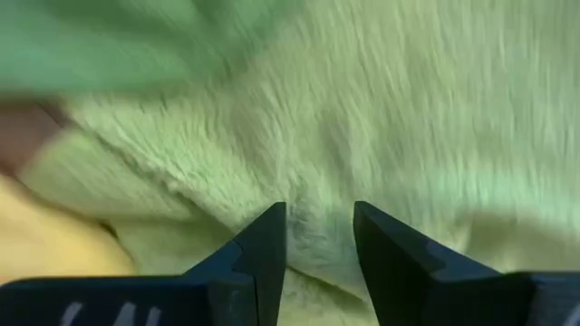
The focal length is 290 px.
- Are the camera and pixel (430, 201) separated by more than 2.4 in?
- Yes.
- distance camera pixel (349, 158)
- Roughly 0.116 m.
